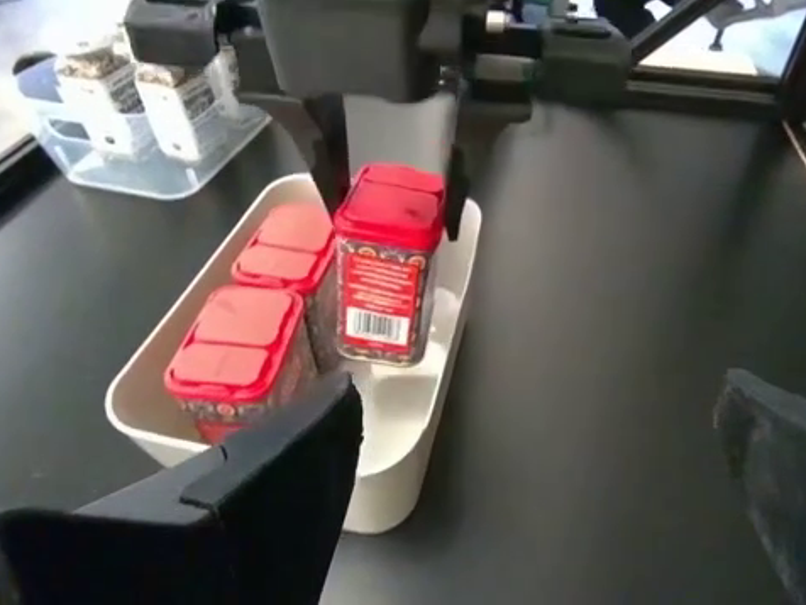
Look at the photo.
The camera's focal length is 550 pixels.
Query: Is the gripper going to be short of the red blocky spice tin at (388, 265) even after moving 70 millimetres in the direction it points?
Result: yep
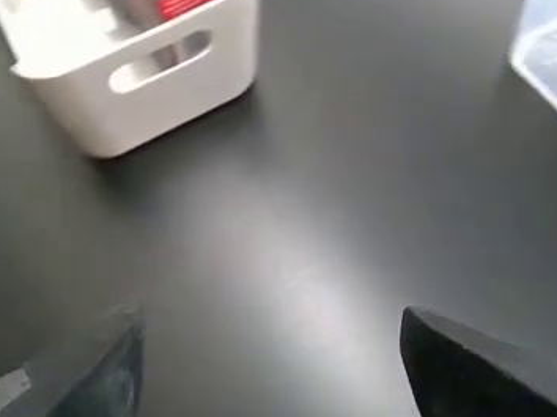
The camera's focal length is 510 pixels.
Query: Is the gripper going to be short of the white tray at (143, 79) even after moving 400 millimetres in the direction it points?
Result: nope
